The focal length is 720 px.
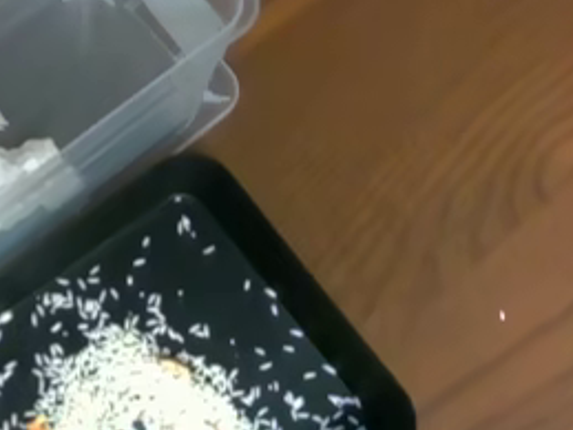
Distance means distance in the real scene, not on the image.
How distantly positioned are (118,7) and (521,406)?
0.318 m

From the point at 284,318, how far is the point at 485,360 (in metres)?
0.112

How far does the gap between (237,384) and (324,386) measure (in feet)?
0.151

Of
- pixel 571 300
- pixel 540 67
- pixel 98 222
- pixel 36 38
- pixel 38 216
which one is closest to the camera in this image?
pixel 38 216

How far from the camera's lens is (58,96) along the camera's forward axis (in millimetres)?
404

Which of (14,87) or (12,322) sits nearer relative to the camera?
(12,322)

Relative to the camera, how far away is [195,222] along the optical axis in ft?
1.311

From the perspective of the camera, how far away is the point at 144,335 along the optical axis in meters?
0.375

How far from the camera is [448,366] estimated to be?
16.22 inches

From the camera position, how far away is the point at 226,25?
1.072ft

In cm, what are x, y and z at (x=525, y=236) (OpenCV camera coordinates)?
(13.0, 1.3, 44.4)

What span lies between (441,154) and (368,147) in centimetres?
4.3

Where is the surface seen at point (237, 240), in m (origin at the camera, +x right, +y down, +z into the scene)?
(-0.028, 0.014, 0.401)

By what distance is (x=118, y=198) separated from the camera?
0.383 metres

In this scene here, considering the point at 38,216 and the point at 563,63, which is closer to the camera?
the point at 38,216

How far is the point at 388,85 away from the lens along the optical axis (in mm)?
454

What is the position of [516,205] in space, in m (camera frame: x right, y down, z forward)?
(0.127, -0.005, 0.449)

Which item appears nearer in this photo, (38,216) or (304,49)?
(38,216)

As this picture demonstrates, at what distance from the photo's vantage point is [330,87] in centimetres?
44.5

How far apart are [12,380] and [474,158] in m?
0.291

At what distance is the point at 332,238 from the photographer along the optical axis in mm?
418

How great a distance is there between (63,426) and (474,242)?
0.820 feet

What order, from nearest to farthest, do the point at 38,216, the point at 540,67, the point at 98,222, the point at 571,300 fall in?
1. the point at 38,216
2. the point at 98,222
3. the point at 571,300
4. the point at 540,67
